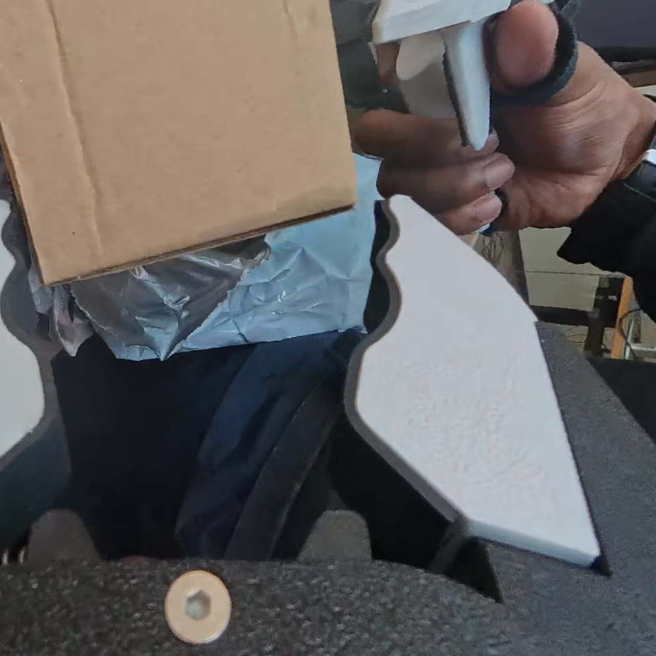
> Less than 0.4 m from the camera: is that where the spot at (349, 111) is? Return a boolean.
True
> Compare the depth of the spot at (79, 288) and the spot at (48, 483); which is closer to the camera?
spot at (48, 483)
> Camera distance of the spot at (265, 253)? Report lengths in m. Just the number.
0.278
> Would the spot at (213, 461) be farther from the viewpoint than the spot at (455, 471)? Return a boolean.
True
